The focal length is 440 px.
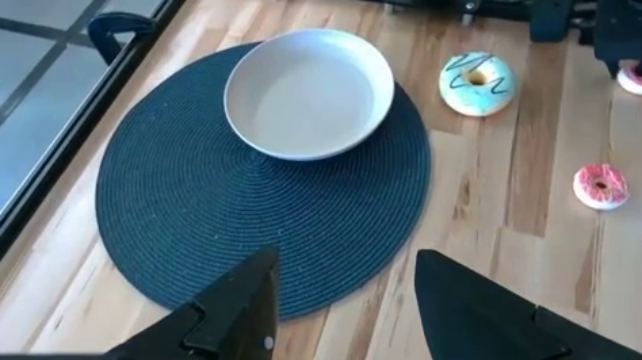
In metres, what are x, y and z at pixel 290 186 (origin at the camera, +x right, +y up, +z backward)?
(-0.034, -0.007, -0.487)

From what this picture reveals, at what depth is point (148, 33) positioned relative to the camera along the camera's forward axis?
630 millimetres

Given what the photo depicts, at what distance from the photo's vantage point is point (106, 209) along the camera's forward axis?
0.494m

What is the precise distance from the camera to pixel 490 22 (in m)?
0.602

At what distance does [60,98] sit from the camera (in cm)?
179.3

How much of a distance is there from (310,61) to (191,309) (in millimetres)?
535

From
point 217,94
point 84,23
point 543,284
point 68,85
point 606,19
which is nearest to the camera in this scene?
point 543,284

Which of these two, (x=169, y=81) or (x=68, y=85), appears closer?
(x=169, y=81)

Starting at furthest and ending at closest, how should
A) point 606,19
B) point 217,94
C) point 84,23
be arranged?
1. point 84,23
2. point 217,94
3. point 606,19

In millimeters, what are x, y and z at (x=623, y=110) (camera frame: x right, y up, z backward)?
(347, 80, -505)

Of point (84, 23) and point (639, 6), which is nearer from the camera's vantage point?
point (639, 6)

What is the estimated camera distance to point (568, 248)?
425 mm

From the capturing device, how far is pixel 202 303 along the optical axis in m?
0.072

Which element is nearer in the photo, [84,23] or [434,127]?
[434,127]

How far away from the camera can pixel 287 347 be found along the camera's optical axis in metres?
0.399

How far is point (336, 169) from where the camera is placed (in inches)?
19.38

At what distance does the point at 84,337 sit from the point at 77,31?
202.3 cm

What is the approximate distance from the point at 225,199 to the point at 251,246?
0.219ft

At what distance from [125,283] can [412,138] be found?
0.349 meters

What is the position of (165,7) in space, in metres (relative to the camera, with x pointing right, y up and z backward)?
(-0.233, 0.259, -0.661)

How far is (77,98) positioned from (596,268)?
1.906 m

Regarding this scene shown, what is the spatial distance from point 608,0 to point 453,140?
0.665ft

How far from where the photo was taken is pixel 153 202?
493 mm
